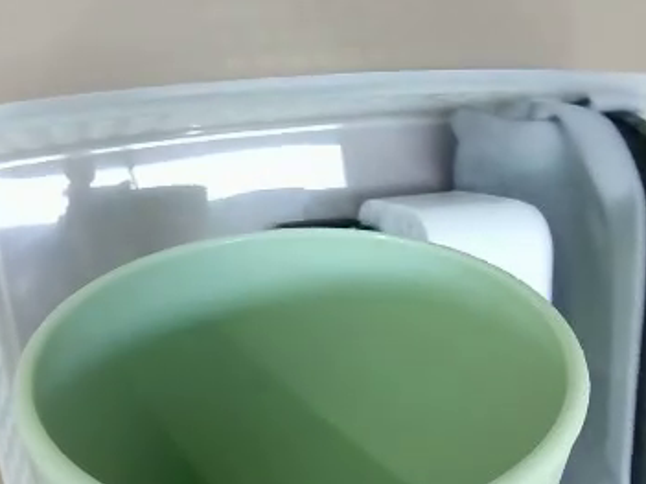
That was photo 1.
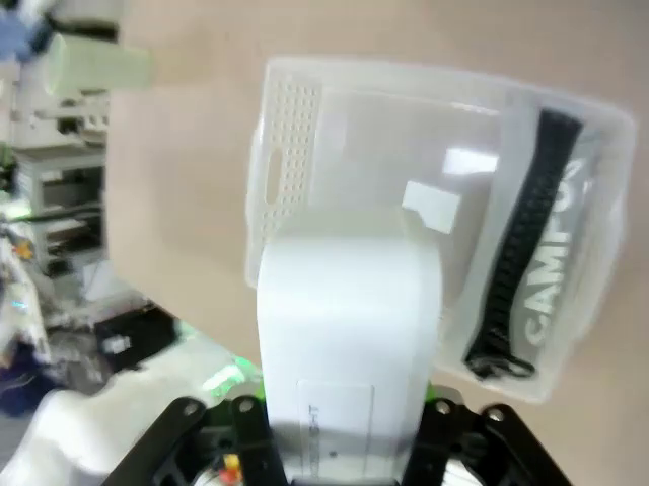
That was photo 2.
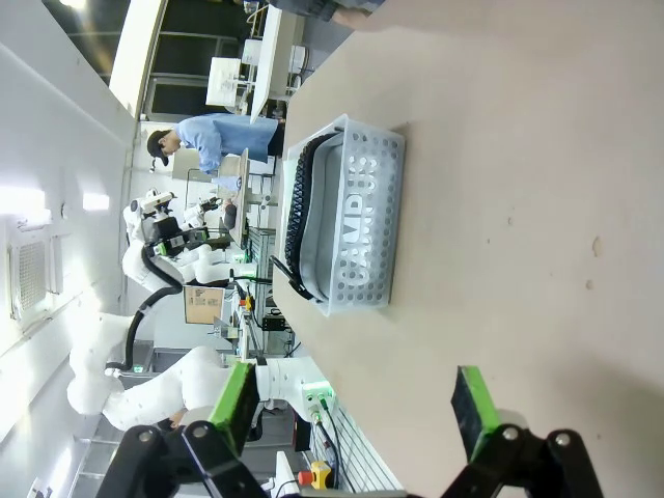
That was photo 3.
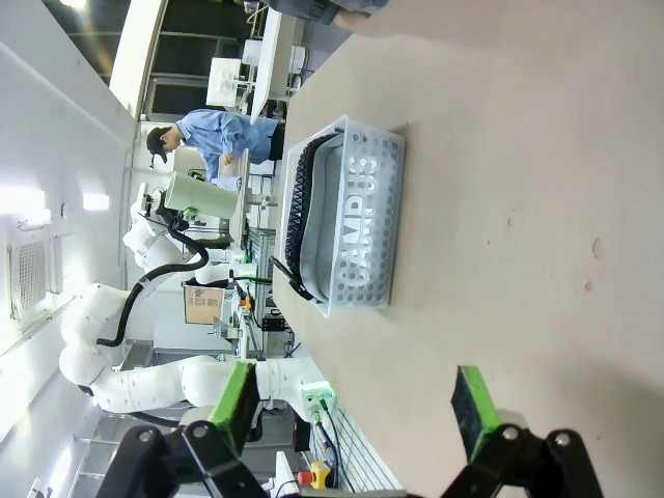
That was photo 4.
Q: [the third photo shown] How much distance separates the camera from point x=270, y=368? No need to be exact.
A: Estimated at 35 inches.
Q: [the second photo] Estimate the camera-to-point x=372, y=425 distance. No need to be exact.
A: 4 inches or so.
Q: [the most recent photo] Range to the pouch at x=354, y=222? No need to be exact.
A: I'd say 15 inches.
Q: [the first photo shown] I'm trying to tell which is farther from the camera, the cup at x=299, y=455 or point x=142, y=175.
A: I'd go with point x=142, y=175.
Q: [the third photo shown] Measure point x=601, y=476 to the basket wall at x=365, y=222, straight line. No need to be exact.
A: Somewhere around 12 inches.
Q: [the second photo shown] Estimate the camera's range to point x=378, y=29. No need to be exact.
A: Approximately 12 inches.
